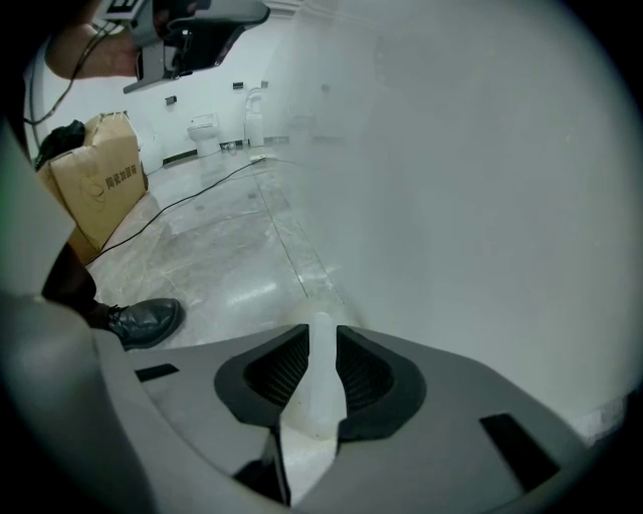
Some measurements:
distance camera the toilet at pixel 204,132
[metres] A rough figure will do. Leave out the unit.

1.52

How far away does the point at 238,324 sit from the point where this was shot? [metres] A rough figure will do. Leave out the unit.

0.25

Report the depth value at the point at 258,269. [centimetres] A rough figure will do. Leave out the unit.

34

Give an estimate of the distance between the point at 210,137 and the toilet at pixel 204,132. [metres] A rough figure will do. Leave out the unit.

0.13

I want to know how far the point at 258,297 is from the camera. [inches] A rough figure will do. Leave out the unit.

12

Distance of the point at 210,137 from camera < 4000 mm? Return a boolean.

true

